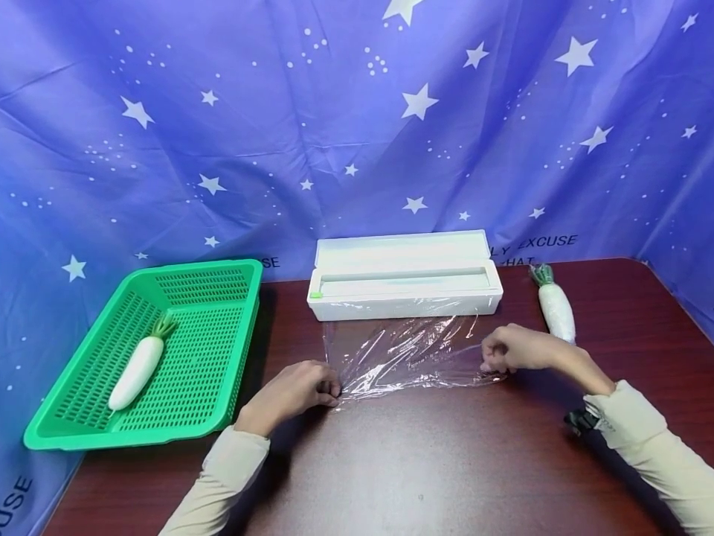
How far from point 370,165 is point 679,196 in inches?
21.52

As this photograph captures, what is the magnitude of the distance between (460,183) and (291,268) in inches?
15.69

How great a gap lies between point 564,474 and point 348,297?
41.5cm

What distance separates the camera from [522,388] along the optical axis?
0.527 meters

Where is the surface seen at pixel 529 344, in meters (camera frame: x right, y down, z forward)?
(0.229, 0.112, 0.444)

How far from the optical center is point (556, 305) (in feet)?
1.913

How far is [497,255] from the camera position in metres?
0.671

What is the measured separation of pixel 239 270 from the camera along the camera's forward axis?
0.693m

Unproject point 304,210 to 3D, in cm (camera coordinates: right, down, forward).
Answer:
(-9.4, -11.5, 62.5)

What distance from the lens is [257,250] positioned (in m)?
0.718

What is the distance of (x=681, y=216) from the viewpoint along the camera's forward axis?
22.53 inches

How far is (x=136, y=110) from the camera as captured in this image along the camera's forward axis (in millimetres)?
499

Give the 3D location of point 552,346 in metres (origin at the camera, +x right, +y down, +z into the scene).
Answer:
(0.250, 0.112, 0.429)

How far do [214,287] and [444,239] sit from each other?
1.545 feet

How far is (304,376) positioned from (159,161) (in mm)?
430

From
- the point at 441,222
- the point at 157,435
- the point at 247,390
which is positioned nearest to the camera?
the point at 157,435

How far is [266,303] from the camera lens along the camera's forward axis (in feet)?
2.397

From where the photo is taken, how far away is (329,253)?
699mm

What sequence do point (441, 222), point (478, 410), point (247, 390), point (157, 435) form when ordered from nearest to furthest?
1. point (157, 435)
2. point (478, 410)
3. point (247, 390)
4. point (441, 222)

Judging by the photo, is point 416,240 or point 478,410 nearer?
point 478,410

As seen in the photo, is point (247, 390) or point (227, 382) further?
point (247, 390)

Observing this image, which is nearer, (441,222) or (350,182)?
(350,182)

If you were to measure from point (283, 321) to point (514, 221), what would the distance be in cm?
49.0
